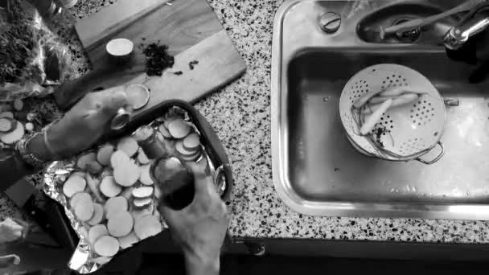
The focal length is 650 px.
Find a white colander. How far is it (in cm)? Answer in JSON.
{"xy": [398, 120], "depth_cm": 135.1}
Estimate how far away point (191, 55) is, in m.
1.335
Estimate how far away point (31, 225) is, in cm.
127.2
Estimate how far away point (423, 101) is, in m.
1.332
